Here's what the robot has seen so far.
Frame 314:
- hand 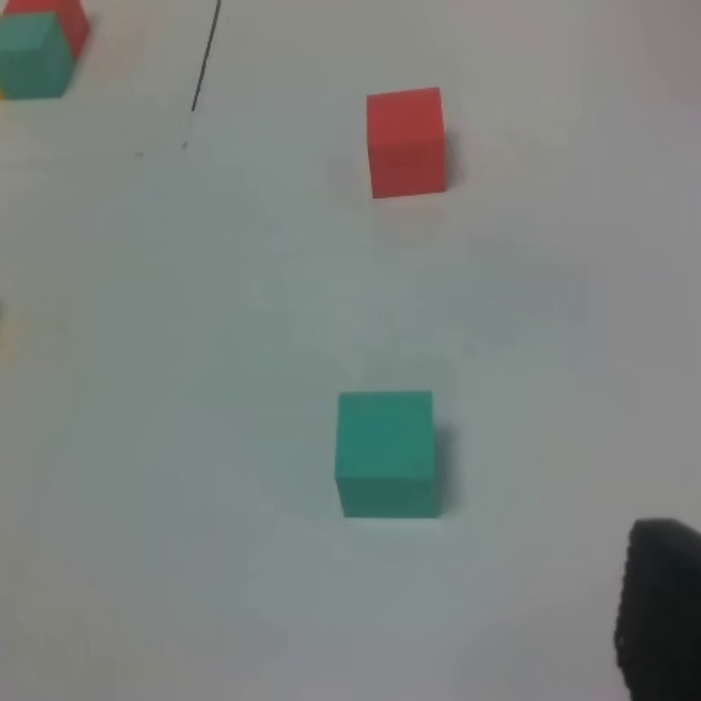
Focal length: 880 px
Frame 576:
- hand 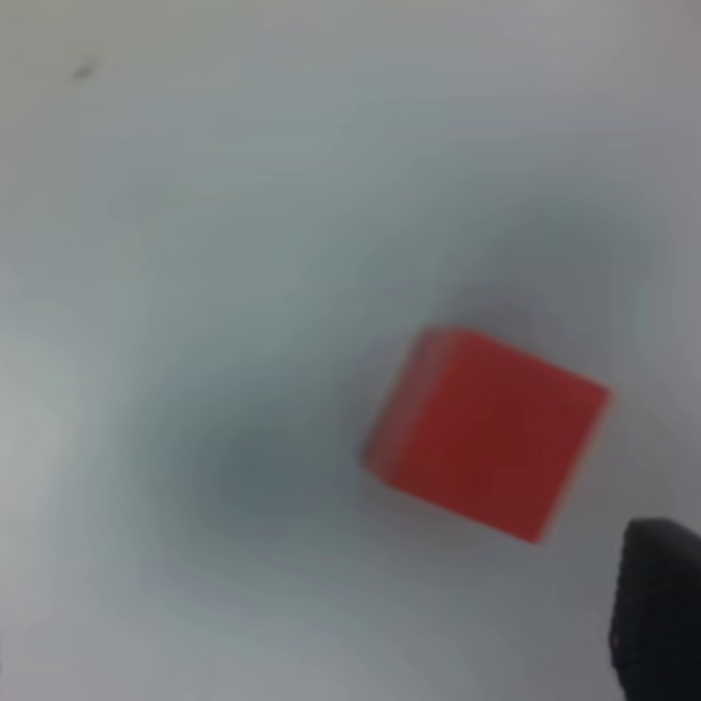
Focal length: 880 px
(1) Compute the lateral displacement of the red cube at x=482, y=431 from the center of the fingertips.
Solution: Roughly 5.0 cm right.
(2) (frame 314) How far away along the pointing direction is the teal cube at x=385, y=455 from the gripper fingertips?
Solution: The teal cube at x=385, y=455 is 22.1 cm ahead.
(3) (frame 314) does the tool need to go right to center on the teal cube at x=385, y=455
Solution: Yes.
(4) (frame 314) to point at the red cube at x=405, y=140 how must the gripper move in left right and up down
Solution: Move the gripper 7.5 cm right and 0.1 cm up.
